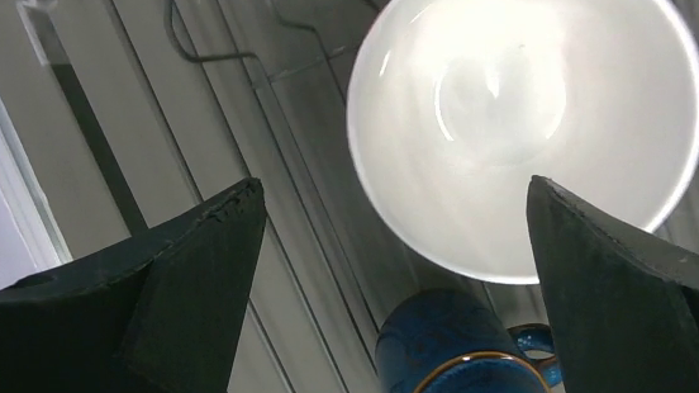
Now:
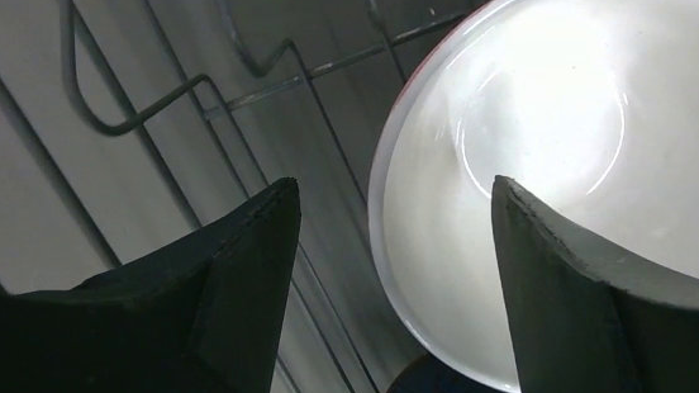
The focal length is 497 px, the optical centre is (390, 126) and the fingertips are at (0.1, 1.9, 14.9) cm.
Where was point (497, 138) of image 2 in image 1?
[466, 104]
